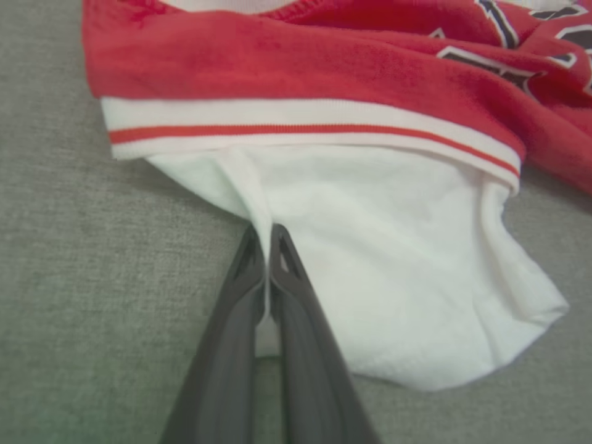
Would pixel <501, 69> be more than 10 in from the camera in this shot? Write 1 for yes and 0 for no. 0
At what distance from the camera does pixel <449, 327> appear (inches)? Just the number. 4.1
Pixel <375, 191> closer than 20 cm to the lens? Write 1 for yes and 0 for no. 1
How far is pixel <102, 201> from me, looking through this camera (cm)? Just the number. 9.0
